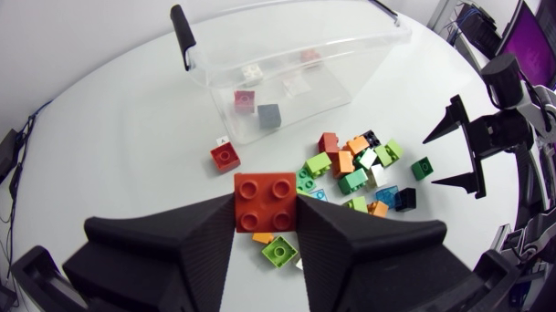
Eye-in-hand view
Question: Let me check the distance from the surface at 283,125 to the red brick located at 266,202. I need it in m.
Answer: 0.22 m.

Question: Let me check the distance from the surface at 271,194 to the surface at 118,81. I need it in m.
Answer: 0.47 m.

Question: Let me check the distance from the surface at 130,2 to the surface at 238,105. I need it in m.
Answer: 0.44 m.

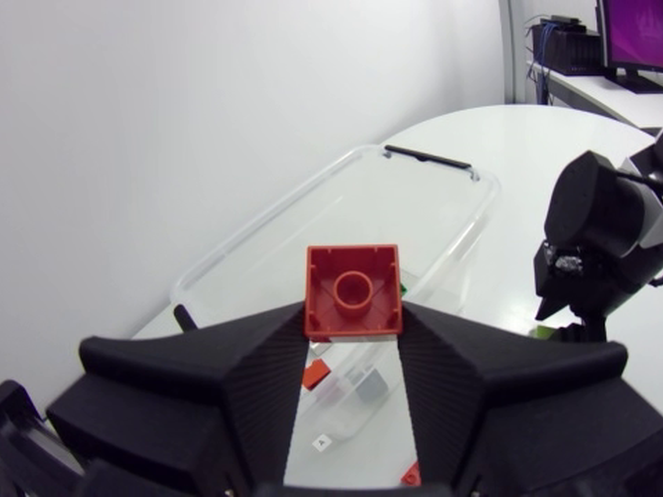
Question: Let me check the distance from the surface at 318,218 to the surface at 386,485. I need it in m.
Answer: 0.30 m.

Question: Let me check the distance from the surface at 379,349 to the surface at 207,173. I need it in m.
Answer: 0.45 m.

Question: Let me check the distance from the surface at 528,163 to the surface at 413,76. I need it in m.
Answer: 0.42 m.

